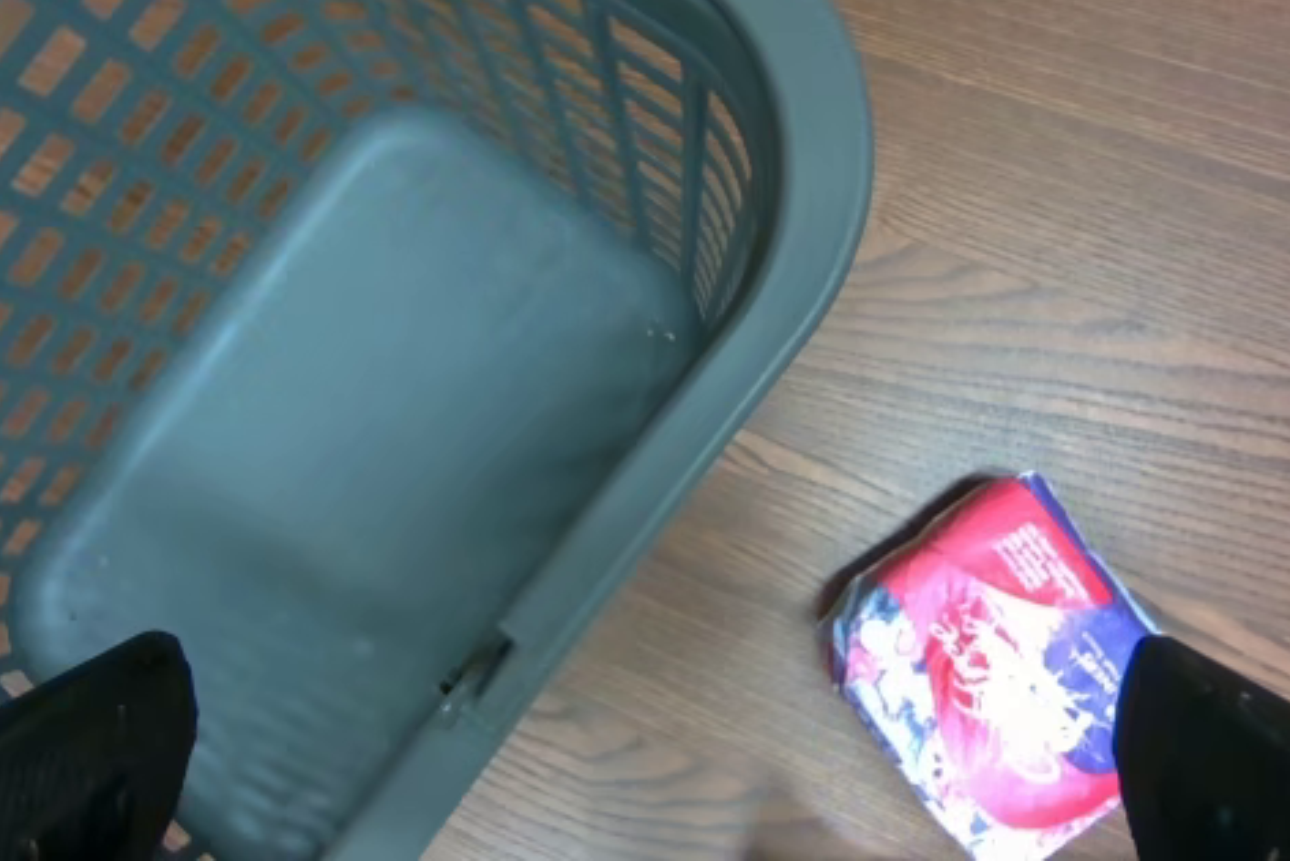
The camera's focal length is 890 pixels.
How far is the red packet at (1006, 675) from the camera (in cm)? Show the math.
Physical size ≈ 11.9 cm
Edge pixels: (895, 757), (1121, 593)
Size in the image = √((1121 - 895)² + (757 - 593)²) = 279 px
Depth = focal length × physical size / size in the image = 890 × 11.9 / 279 = 38.0 cm
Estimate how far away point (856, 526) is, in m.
0.447
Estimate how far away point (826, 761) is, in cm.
43.5
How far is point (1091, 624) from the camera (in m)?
0.372
